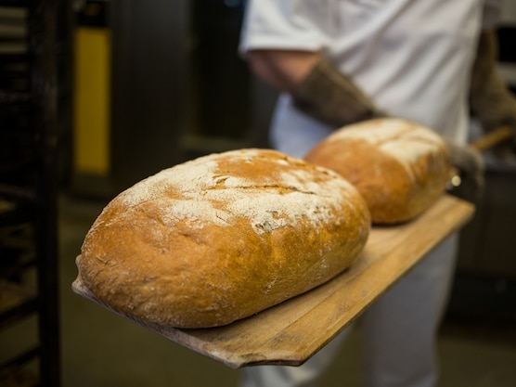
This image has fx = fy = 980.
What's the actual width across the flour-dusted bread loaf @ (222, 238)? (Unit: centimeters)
Around 17.4 centimeters, I'd say.
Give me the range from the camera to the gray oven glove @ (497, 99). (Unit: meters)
I'd say 1.845 meters.
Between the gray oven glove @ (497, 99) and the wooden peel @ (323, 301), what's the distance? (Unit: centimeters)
85.3 centimeters
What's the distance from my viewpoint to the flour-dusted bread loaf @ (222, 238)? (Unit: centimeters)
Close to 103.1 centimeters.
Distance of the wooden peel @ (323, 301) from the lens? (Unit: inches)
Around 44.4 inches.
